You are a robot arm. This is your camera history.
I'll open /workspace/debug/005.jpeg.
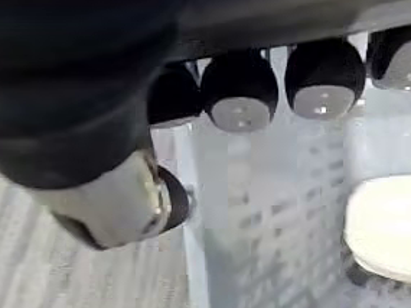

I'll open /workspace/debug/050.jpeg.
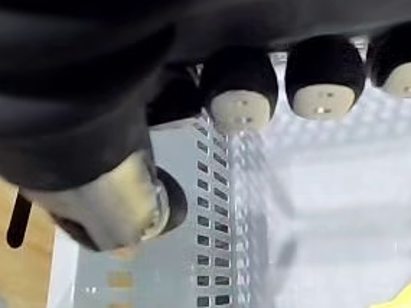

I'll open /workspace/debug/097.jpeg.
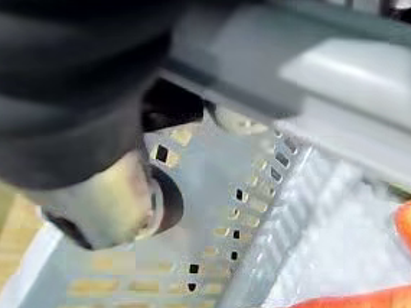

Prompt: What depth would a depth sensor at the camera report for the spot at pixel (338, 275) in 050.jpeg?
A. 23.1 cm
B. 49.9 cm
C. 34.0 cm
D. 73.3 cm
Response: C

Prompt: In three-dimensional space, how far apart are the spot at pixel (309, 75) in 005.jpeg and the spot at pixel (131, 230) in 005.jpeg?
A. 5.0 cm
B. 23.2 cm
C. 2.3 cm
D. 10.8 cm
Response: A

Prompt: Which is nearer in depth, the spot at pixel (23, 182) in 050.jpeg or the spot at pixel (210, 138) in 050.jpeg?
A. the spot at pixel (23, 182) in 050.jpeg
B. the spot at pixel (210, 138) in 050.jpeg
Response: A

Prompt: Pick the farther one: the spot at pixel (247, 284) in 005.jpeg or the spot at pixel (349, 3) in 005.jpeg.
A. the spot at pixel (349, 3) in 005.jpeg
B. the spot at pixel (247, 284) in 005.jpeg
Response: B

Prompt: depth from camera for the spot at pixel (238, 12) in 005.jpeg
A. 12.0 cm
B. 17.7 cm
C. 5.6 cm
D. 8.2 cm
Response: D

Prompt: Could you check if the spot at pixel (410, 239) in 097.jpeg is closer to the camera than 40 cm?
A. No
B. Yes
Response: B

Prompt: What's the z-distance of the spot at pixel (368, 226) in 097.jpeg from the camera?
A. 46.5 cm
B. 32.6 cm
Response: B

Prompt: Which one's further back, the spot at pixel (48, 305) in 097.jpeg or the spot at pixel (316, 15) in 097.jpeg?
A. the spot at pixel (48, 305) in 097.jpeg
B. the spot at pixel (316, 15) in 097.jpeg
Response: A

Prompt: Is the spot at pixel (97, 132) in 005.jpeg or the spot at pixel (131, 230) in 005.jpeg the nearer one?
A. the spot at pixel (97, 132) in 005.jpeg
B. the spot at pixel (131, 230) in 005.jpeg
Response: A

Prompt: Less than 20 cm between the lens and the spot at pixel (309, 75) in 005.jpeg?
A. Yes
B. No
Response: A

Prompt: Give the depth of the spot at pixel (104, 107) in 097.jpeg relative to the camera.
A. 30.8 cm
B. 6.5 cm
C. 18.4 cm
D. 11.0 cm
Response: B

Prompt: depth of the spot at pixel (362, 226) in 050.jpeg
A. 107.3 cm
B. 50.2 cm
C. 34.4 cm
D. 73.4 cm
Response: C

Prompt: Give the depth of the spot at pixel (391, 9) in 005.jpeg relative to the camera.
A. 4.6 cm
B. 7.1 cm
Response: B

